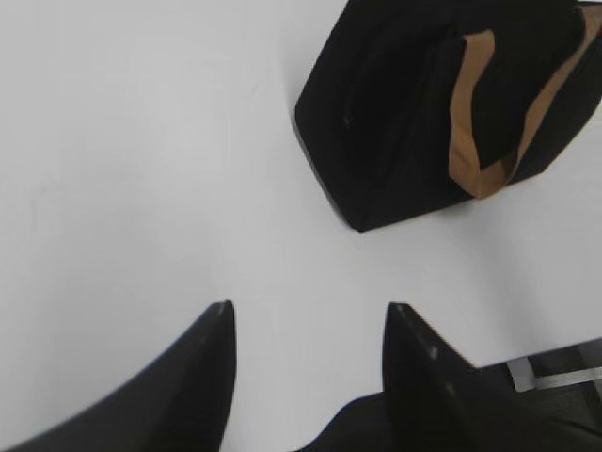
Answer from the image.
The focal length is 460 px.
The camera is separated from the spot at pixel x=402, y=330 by 102mm.
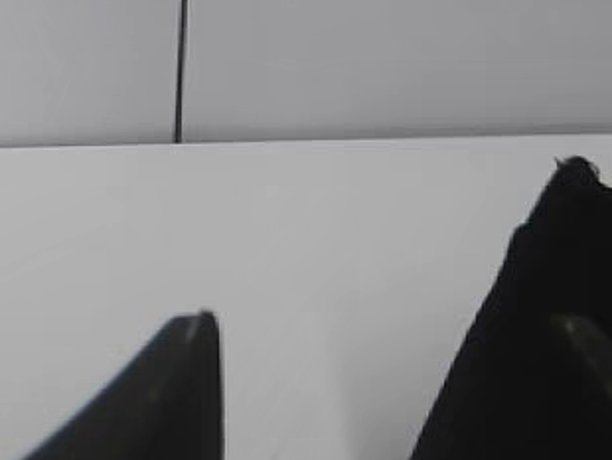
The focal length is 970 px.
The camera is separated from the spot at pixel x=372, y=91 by 566mm.
